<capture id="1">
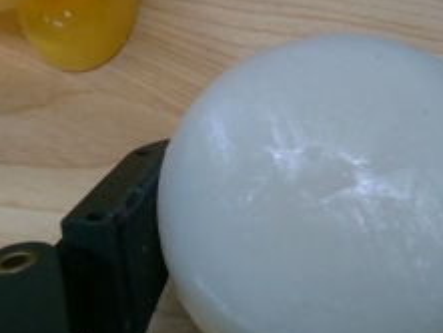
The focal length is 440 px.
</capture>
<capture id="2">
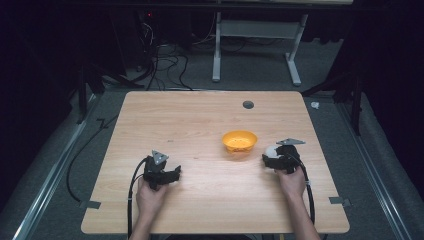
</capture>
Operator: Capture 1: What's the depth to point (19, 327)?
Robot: 58 mm.
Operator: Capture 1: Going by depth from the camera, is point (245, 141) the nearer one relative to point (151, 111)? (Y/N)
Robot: Y.
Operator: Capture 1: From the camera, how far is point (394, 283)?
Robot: 61 mm.
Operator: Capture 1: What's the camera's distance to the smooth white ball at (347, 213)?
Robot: 66 mm.
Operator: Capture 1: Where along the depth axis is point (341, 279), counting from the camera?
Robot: 63 mm.
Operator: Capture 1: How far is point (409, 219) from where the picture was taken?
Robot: 64 mm.
